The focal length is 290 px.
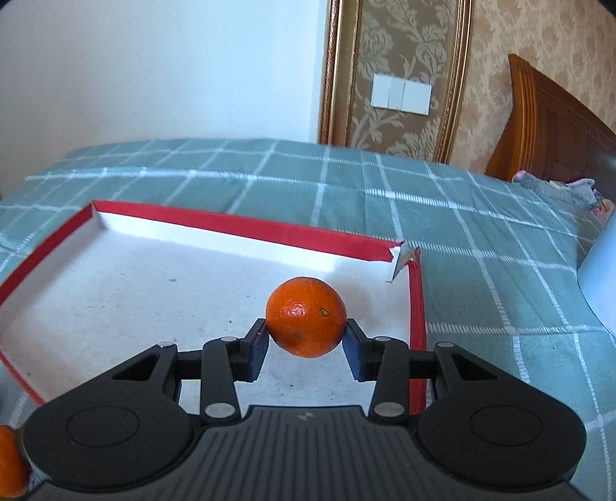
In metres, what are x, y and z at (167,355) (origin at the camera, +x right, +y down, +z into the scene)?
(-0.042, 0.030, 0.078)

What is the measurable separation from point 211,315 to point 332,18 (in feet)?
2.18

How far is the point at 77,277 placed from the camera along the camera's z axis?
0.20 m

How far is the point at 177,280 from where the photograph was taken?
21.1cm

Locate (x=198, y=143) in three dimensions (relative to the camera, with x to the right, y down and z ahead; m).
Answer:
(-0.201, -0.213, 0.484)

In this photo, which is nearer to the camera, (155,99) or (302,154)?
(302,154)

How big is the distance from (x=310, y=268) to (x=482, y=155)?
94.1 centimetres

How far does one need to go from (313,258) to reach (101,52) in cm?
84.2

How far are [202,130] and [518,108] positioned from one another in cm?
97.7

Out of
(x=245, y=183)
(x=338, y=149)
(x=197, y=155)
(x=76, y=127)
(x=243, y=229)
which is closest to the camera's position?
(x=243, y=229)

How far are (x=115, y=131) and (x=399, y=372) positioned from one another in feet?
2.96

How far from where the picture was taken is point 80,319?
0.17m

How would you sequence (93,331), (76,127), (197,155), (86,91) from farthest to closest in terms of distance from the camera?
(76,127)
(86,91)
(197,155)
(93,331)

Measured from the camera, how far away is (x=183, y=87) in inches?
24.42

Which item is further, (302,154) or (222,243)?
(302,154)

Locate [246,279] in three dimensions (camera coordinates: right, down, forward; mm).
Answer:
(-45, 18, 217)

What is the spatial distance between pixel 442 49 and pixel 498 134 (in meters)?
0.40

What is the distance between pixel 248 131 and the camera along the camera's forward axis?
73.4 centimetres

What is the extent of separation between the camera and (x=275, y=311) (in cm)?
13.1

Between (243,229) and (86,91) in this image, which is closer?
(243,229)

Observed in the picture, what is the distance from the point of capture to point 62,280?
196 mm

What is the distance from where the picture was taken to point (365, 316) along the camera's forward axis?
197 mm

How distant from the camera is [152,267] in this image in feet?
0.72
